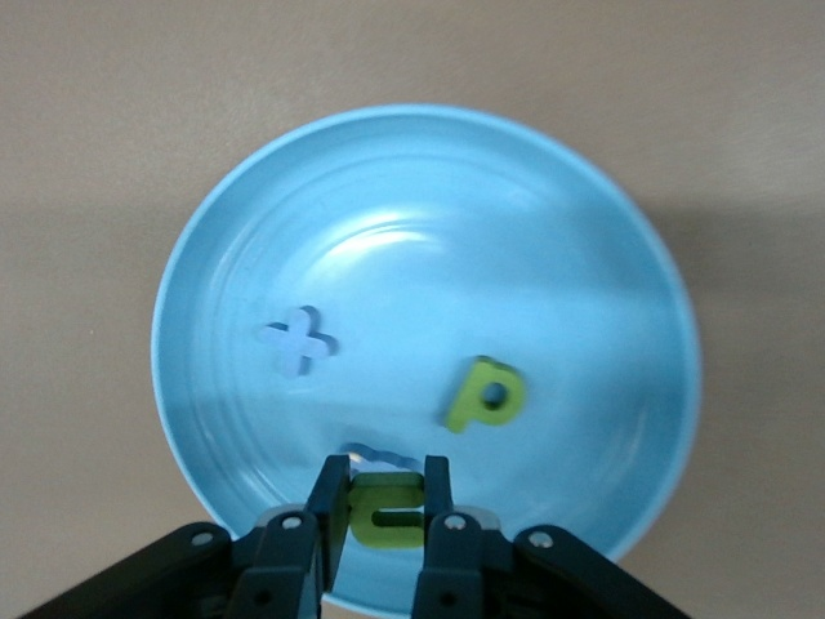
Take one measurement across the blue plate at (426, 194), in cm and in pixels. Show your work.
Actual span ≈ 19.3 cm
Edges: (155, 309), (698, 343)
Apparent span = sqrt((698 - 155)^2 + (343 - 309)^2) = 544 px
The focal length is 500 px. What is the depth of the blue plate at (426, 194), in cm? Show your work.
Depth = focal length * actual span / apparent span = 500 * 19.3 / 544 = 17.7 cm
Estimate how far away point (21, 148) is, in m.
0.21
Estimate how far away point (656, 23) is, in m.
0.17
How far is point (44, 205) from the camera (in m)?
0.21
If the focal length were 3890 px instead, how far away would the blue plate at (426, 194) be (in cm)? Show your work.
Depth = focal length * actual span / apparent span = 3890 * 19.3 / 544 = 138.0 cm
